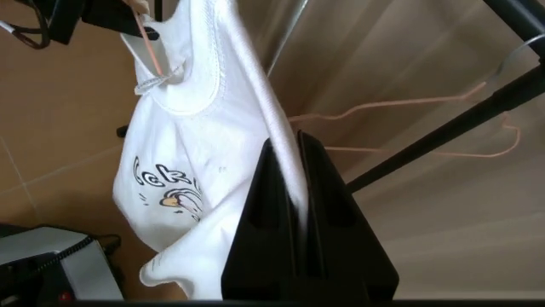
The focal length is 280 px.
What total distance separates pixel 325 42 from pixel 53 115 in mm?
1143

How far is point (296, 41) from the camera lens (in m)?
0.72

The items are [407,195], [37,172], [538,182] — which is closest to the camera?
[538,182]

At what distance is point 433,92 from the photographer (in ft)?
1.67

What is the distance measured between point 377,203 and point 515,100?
51.5cm

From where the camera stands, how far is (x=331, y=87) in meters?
0.71

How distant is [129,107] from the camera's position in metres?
1.27

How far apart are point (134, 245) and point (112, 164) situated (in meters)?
0.35

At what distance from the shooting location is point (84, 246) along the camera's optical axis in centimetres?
81.7

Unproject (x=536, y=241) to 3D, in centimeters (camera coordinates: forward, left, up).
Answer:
(47.3, -46.5, -15.7)

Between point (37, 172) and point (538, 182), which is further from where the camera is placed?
point (37, 172)

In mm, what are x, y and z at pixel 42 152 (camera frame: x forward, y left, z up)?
(1058, 891, -1)

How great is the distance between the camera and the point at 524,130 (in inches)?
16.66

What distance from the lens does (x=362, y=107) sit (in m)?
0.63

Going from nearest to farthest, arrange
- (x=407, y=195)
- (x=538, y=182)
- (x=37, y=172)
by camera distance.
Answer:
1. (x=538, y=182)
2. (x=407, y=195)
3. (x=37, y=172)

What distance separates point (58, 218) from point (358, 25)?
1.16m

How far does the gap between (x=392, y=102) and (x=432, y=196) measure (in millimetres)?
229

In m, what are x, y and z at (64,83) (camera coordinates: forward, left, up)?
(1.194, 0.907, 0.299)

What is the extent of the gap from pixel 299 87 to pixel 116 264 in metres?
0.91

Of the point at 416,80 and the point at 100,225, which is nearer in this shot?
the point at 416,80

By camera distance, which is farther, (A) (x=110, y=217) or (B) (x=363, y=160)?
(A) (x=110, y=217)

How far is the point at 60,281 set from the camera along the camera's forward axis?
77.3 centimetres

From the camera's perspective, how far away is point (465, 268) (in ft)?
2.00
